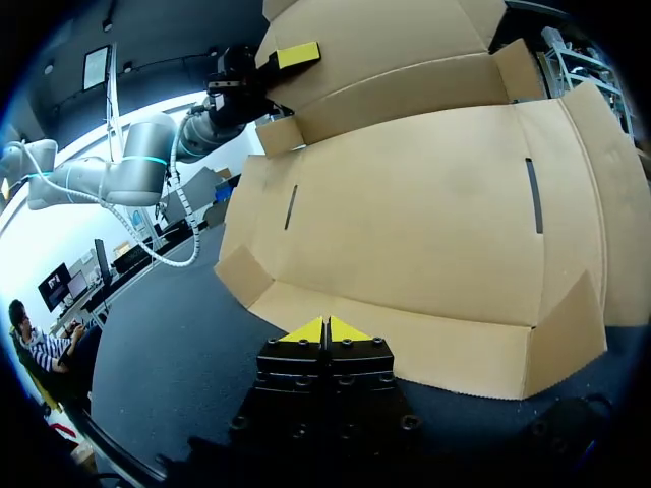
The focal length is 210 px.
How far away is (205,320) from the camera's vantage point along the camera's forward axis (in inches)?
6.32

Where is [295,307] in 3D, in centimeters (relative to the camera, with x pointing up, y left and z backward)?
(-4.6, 2.3, -15.0)

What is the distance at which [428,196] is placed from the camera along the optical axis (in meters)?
0.113

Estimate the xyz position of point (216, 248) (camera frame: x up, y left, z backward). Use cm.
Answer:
(-0.9, 21.1, -36.7)

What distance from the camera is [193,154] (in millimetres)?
313

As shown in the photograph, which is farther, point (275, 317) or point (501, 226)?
point (275, 317)

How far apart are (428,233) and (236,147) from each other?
383.8 cm

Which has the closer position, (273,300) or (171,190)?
(273,300)

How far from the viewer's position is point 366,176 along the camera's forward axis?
5.70 inches

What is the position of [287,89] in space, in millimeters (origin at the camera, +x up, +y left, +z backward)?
(158, 41, -176)

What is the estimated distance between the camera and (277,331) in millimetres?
129

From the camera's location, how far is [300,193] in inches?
7.40

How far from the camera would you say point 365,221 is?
5.51 inches

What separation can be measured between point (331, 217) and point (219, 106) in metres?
0.212

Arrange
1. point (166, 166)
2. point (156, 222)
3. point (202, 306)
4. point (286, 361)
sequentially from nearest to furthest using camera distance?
1. point (286, 361)
2. point (202, 306)
3. point (166, 166)
4. point (156, 222)

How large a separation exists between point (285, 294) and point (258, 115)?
0.752 ft

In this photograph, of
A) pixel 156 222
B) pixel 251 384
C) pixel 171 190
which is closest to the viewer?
pixel 251 384

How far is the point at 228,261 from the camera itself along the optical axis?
0.564 ft

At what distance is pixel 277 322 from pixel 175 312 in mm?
147

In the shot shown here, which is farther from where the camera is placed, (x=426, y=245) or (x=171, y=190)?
(x=171, y=190)

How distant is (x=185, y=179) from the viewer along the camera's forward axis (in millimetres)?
2581

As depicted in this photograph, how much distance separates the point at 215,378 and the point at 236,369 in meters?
0.017

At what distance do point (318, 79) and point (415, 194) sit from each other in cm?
13.7
